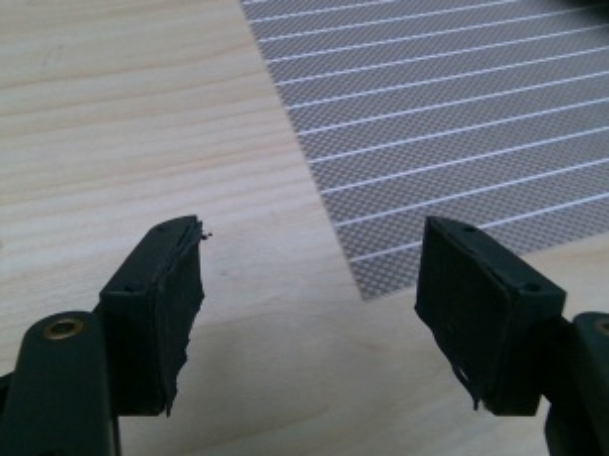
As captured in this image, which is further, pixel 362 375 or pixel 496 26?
pixel 496 26

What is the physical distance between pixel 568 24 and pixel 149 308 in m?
0.214

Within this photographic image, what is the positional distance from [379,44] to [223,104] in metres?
0.071

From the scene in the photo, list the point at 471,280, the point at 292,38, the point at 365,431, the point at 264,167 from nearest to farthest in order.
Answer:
the point at 471,280
the point at 365,431
the point at 264,167
the point at 292,38

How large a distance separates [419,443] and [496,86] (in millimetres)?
134

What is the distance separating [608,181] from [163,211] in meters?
0.149

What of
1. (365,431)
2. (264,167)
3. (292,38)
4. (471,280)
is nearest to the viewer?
(471,280)

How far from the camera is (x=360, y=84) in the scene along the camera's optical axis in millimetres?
166

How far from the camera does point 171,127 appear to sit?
0.488ft

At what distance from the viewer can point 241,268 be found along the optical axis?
4.94 inches

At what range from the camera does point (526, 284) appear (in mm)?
72

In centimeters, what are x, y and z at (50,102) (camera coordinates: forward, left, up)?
(15.1, 9.3, 4.6)

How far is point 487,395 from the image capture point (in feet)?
0.254

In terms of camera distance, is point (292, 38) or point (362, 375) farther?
point (292, 38)

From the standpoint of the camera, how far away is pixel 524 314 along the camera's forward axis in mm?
71

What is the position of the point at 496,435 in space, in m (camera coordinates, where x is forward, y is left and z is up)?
(0.110, -0.048, -0.052)

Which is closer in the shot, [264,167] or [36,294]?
[36,294]

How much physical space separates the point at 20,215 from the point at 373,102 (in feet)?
0.414

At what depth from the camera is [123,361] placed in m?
0.070

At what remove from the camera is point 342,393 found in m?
0.111

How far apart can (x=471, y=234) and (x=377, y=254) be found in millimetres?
45

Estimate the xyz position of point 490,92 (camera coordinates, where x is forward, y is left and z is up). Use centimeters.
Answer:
(17.0, -7.1, 5.2)

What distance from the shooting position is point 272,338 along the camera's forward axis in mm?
116
